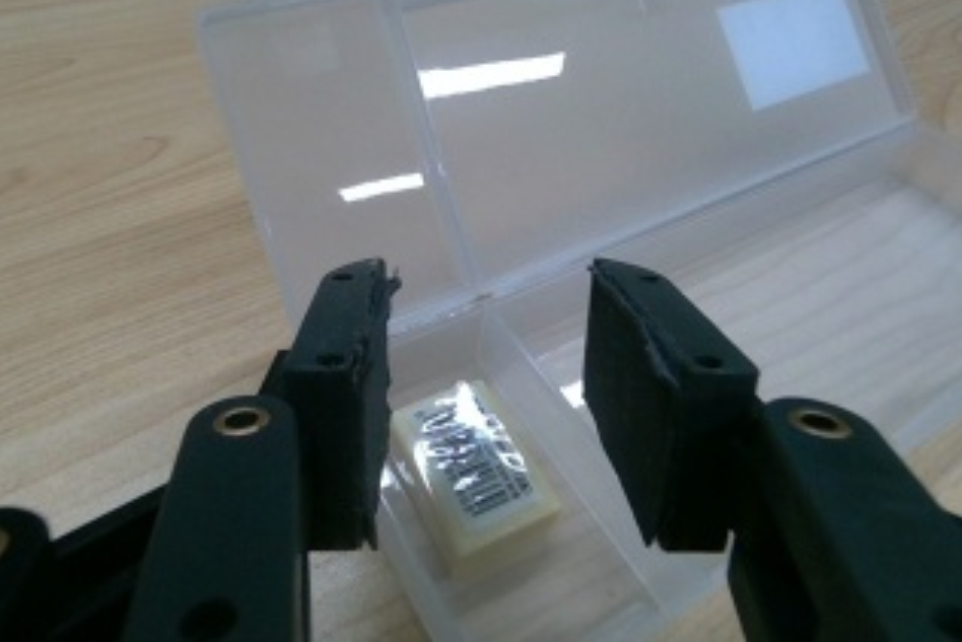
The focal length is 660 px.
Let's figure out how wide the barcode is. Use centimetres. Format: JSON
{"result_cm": 1.6}
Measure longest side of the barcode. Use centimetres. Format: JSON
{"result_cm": 2.3}
